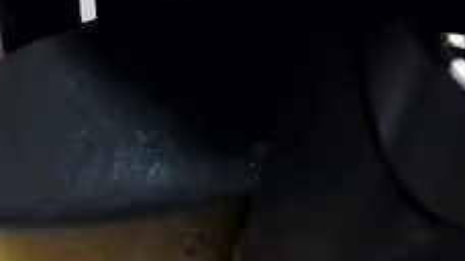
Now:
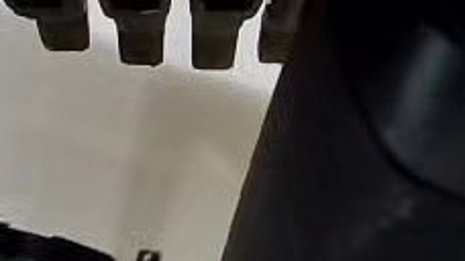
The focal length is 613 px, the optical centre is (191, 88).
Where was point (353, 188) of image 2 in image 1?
on the gripper
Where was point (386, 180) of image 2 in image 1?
on the gripper
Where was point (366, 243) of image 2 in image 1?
on the gripper
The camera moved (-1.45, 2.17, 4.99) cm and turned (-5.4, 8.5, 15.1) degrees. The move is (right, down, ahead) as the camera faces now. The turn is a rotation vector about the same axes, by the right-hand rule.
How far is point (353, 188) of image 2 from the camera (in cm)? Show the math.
Same point in image 1: it moves with the camera, so can't triangulate
Estimated depth ≈ 6.3 cm
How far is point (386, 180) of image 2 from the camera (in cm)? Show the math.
Same point in image 1: it moves with the camera, so can't triangulate
Estimated depth ≈ 6.1 cm
